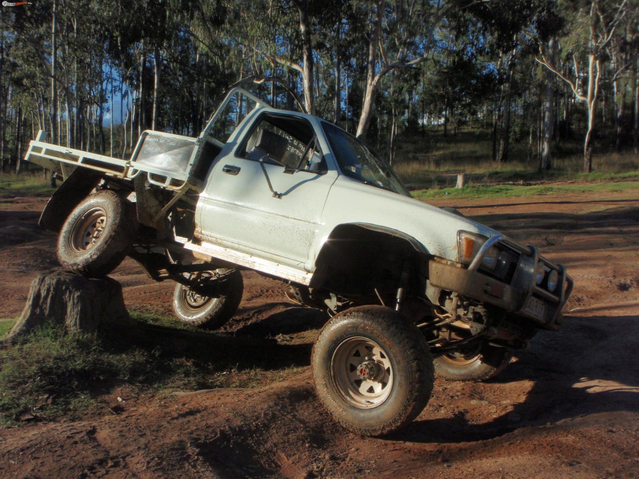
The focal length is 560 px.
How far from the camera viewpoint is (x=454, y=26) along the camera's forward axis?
1788 centimetres

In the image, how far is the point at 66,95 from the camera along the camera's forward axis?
92.3 feet

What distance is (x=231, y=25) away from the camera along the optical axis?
17.4 m

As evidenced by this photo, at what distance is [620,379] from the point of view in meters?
5.00

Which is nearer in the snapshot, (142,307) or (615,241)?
(142,307)

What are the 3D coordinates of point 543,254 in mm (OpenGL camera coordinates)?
(3903, -265, -9781)

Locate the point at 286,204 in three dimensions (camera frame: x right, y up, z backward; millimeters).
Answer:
(-277, 290, -4699)

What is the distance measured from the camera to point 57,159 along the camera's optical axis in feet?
19.8

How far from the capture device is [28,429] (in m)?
3.63

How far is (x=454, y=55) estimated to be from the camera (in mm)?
19000

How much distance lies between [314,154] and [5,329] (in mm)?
3580

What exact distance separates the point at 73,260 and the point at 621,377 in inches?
210

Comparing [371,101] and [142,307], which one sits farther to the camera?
[371,101]

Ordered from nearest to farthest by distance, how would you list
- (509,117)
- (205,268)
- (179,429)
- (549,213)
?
1. (179,429)
2. (205,268)
3. (549,213)
4. (509,117)

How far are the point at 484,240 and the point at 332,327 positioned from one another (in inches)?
48.8

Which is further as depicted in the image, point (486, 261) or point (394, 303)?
point (394, 303)

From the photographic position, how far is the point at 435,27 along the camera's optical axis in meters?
17.2

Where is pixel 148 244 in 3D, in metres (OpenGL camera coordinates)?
(-1.84, -0.05, -6.07)

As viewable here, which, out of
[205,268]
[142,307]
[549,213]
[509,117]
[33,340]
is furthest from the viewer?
[509,117]

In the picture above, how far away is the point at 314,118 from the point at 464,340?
2308 mm

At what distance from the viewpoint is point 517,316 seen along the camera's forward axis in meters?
4.41

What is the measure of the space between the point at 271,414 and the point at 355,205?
1674 millimetres

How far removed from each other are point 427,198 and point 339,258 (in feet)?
47.5
